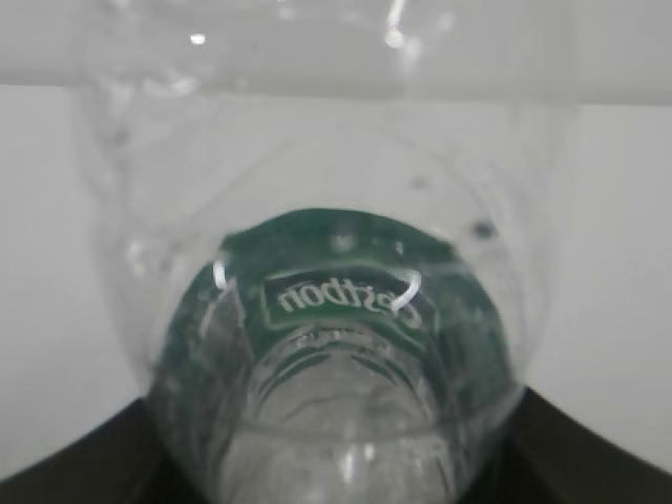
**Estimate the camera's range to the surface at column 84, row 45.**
0.410 m

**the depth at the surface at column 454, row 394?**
0.100 m

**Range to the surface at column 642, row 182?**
0.268 m

